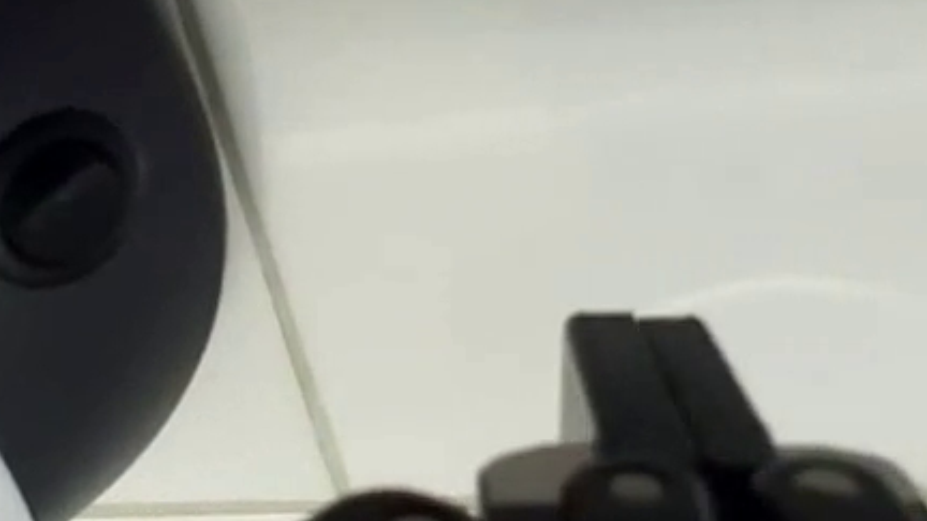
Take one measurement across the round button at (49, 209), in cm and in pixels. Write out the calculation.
Real size ≈ 2.4 cm
Opposite edges: (26, 286), (81, 110)
Size in pixels = √((81 − 26)² + (286 − 110)²) = 184 px
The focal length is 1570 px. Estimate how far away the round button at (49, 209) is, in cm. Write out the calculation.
Distance = focal length × real size / size in pixels = 1570 × 2.4 / 184 = 20.5 cm
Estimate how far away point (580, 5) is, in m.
0.21
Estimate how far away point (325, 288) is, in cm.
25.2
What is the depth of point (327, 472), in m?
0.28
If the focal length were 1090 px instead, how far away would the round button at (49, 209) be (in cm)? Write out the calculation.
Distance = focal length × real size / size in pixels = 1090 × 2.4 / 184 = 14.2 cm
